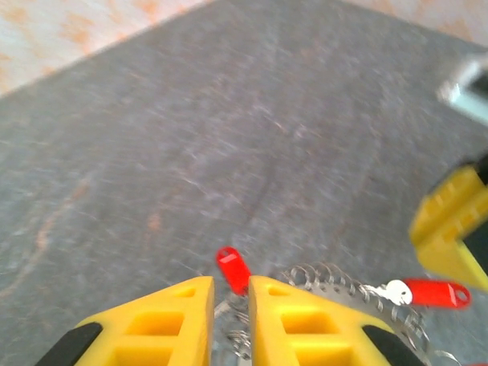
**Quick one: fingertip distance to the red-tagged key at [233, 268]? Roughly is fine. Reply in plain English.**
The red-tagged key at [233, 268] sits 0.20m from the gripper's fingertips.

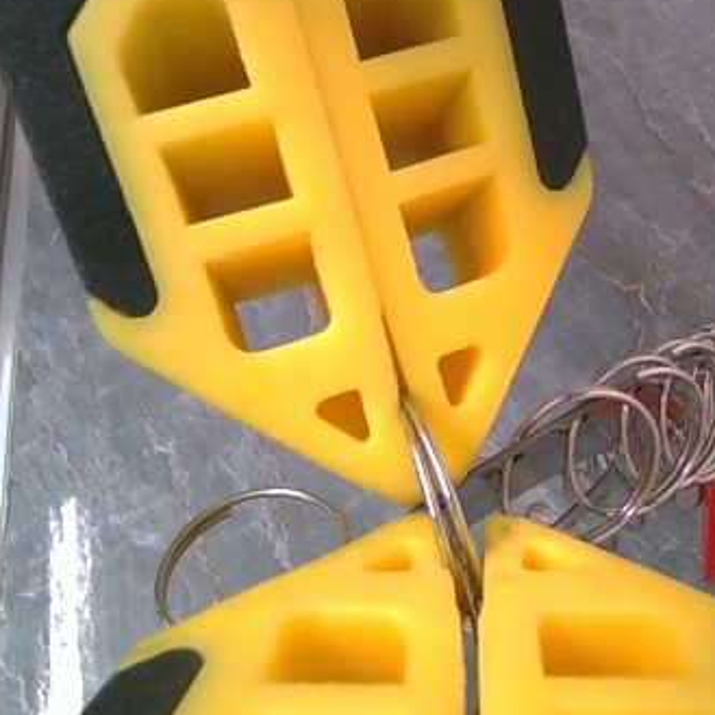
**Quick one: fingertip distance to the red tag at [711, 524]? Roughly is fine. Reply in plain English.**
The red tag at [711, 524] sits 0.21m from the gripper's fingertips.

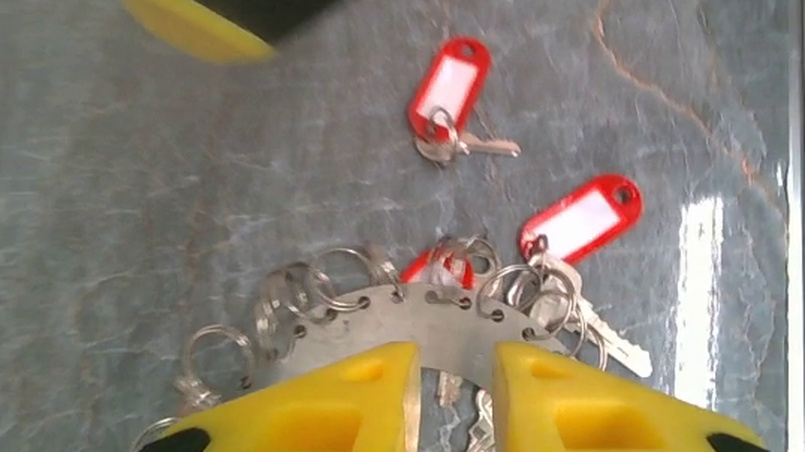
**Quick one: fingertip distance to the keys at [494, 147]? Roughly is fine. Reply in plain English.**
The keys at [494, 147] sits 0.14m from the gripper's fingertips.

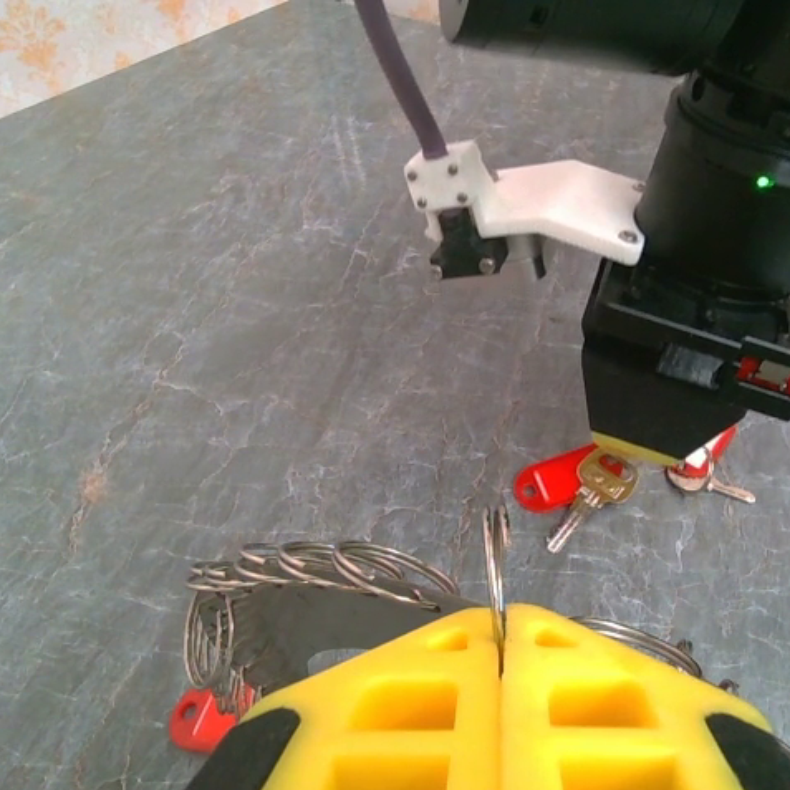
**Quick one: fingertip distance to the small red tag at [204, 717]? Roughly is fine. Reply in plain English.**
The small red tag at [204, 717] sits 0.17m from the gripper's fingertips.

